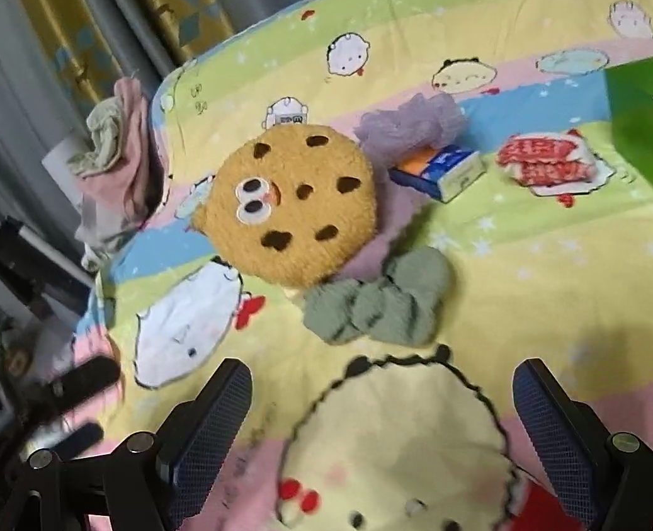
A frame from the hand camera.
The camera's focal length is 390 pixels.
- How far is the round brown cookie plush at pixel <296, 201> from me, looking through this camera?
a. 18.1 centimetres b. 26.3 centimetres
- b. 26.3 centimetres
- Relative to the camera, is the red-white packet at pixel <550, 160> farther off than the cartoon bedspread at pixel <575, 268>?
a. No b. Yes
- b. Yes
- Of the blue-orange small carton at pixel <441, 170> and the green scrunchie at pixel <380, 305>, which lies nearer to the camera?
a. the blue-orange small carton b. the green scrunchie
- b. the green scrunchie
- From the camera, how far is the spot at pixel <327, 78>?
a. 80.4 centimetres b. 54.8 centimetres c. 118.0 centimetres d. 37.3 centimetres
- b. 54.8 centimetres
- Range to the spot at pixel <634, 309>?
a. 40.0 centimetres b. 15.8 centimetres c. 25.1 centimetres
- b. 15.8 centimetres
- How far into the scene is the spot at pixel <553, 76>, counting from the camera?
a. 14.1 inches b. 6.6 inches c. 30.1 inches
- a. 14.1 inches
